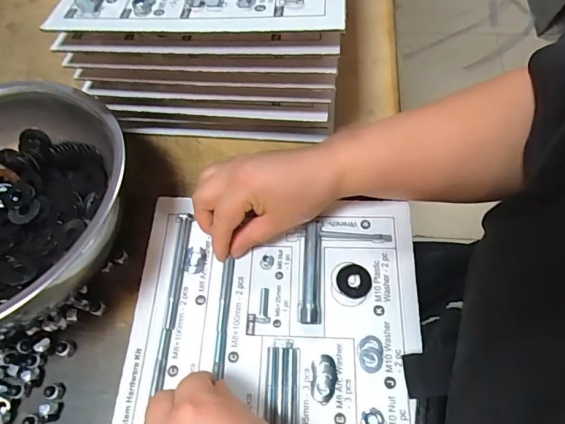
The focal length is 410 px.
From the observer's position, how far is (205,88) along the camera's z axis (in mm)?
373

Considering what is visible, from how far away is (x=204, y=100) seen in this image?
388 mm

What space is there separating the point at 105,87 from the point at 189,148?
0.10 metres

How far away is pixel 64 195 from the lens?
397 mm

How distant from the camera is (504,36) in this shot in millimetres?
1474

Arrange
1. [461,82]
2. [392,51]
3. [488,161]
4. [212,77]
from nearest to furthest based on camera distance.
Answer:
[488,161]
[212,77]
[392,51]
[461,82]

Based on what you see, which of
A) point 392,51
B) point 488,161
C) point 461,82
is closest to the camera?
point 488,161

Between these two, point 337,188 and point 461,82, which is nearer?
point 337,188

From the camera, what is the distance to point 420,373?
293 millimetres

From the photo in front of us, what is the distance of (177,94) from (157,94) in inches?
0.78

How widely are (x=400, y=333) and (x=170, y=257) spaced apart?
0.693ft

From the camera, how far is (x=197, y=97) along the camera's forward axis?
15.20 inches

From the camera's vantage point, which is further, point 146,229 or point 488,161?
point 146,229

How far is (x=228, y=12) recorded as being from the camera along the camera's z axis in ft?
1.07

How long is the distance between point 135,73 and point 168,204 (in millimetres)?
122

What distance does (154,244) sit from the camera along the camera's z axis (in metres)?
0.39

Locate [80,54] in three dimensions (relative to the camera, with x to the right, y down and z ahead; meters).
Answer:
(-0.172, -0.134, 0.348)

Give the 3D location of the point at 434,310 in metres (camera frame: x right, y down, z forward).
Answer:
(0.130, 0.084, 0.349)

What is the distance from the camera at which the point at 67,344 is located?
0.34 m

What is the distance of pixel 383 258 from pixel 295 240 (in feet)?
0.26

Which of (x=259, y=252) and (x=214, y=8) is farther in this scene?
(x=259, y=252)

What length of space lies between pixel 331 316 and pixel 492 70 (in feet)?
4.69

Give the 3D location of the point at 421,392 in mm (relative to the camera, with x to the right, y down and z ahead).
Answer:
(97, 126, 285)
